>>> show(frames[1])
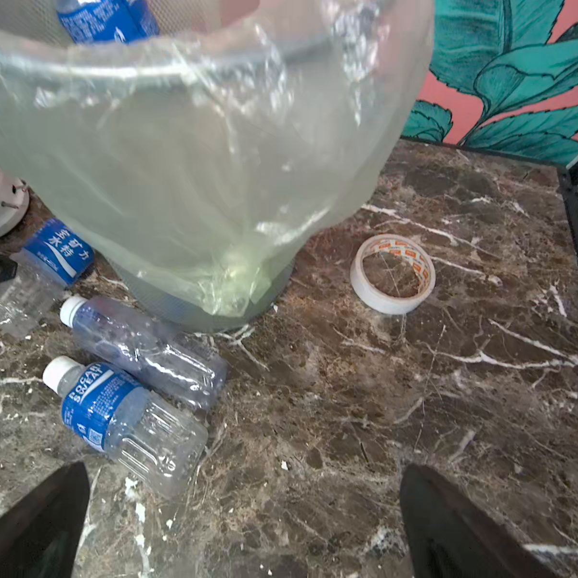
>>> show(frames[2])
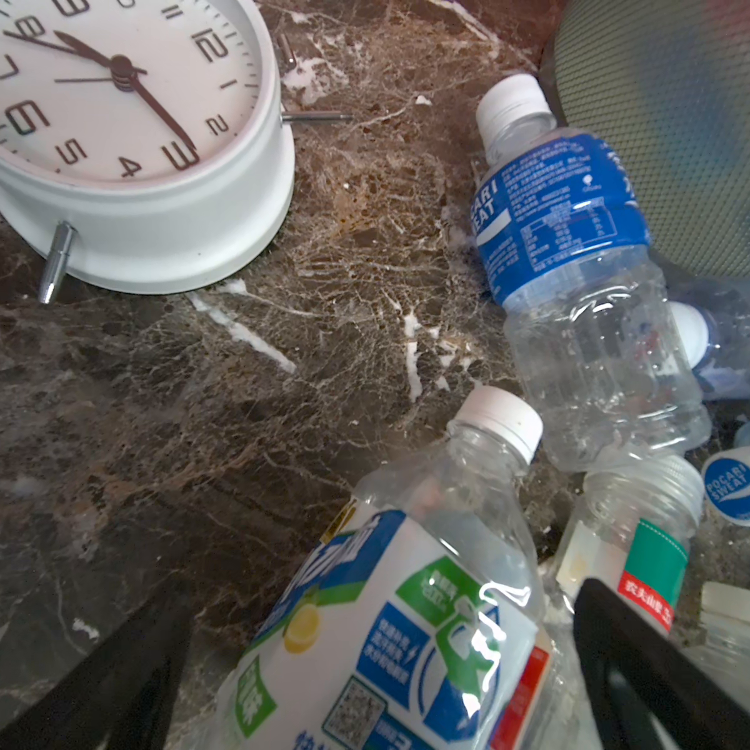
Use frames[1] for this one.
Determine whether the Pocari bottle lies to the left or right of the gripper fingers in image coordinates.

left

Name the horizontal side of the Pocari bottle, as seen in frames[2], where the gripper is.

left

